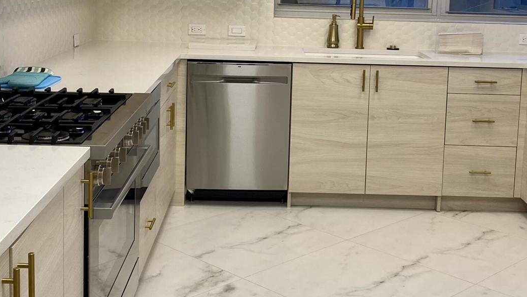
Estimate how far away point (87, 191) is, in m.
2.16
